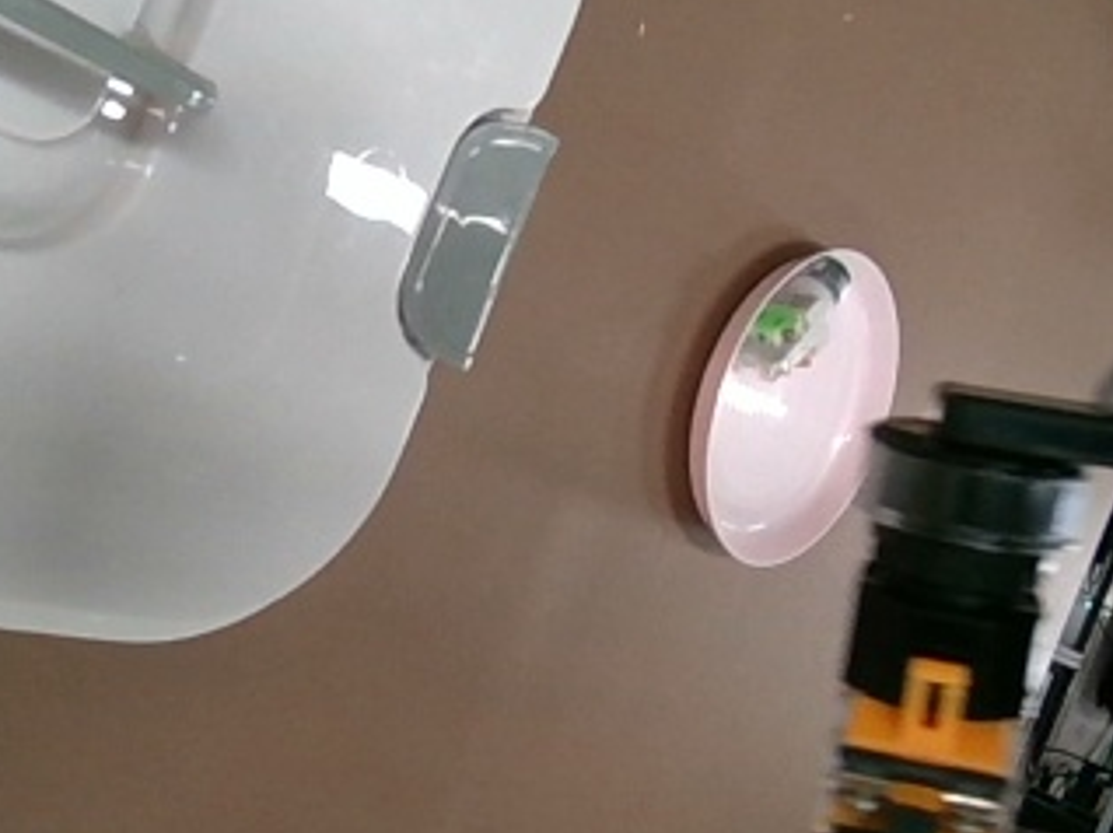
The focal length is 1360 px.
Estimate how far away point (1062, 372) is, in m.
1.069
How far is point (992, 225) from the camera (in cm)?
89.9
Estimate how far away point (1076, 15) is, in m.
0.904
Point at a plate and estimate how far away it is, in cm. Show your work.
Location: (782, 418)
Edge pixels: (732, 554), (852, 255)
Apparent span = sqrt((852 - 732)**2 + (554 - 255)**2) = 322 px
True span ~ 17.5 cm
Depth = focal length * true span / apparent span = 1360 * 17.5 / 322 = 73.9 cm
